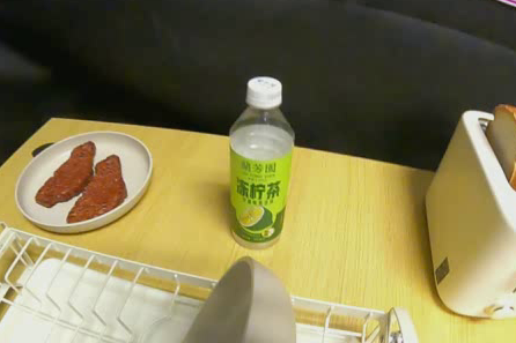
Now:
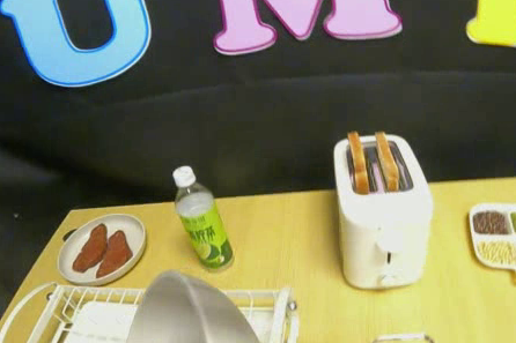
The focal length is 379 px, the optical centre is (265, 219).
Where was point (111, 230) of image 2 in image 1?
[102, 153]
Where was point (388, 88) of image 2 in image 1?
[509, 66]
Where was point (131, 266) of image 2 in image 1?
[121, 213]
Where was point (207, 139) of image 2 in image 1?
[271, 59]
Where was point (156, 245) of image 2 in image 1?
[163, 189]
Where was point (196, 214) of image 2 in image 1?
[262, 158]
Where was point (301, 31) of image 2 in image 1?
out of view
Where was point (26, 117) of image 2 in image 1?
out of view
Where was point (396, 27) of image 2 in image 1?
out of view
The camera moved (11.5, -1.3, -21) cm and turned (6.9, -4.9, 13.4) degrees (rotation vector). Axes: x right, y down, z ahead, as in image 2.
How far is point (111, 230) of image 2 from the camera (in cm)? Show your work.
In image 1: (102, 153)
Lens distortion: too large to triangulate
Depth by eye ~ 74.8 cm
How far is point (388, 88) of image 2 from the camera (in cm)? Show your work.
In image 1: (509, 66)
Lens distortion: too large to triangulate
Depth by eye ~ 66.6 cm
